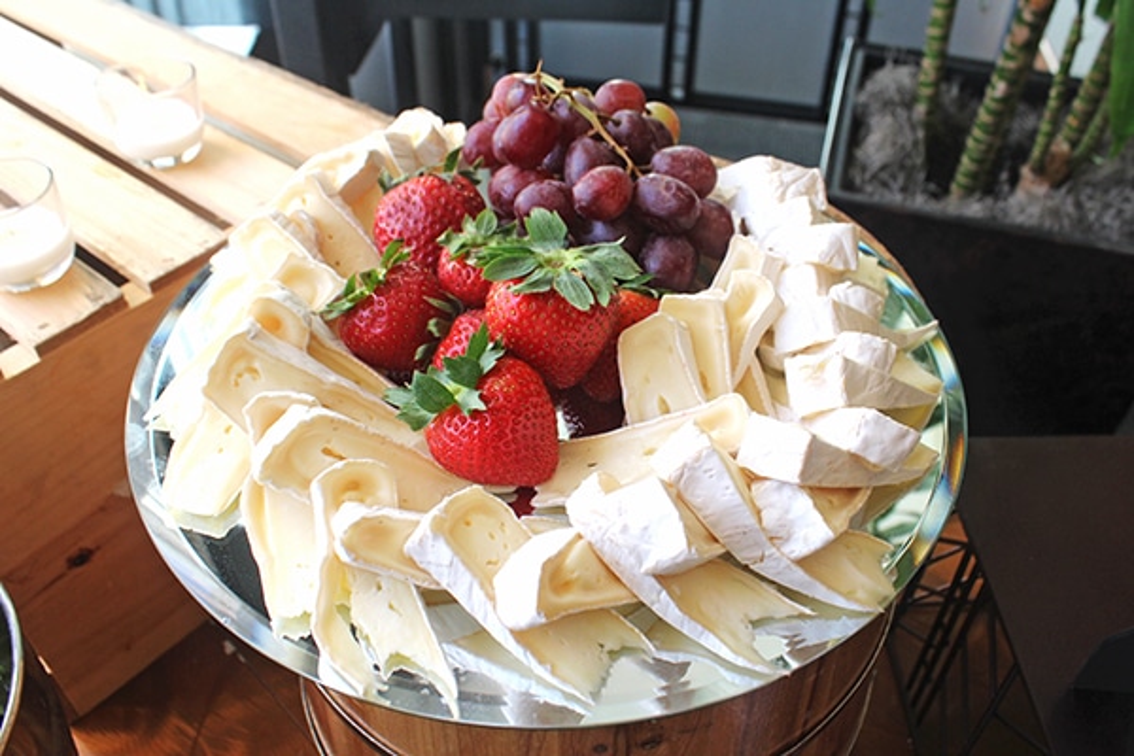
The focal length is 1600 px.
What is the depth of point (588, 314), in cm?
60.6
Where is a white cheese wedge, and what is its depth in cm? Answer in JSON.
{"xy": [367, 596], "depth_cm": 55.7}
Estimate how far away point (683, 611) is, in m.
0.549
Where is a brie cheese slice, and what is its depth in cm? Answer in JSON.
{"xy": [471, 579], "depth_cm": 54.2}
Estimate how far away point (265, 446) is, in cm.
56.5
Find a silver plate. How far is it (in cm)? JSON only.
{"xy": [513, 683], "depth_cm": 54.2}
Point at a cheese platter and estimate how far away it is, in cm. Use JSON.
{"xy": [626, 509], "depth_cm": 54.9}
